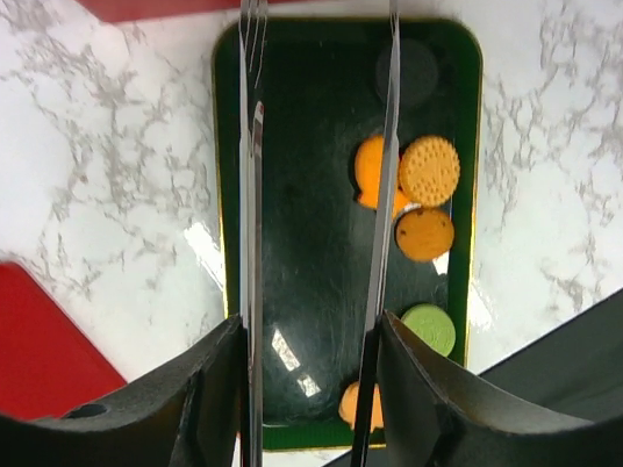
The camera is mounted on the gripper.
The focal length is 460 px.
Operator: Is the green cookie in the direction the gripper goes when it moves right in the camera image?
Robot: yes
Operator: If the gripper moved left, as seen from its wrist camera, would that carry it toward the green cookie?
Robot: no
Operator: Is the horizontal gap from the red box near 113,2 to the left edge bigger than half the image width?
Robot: no
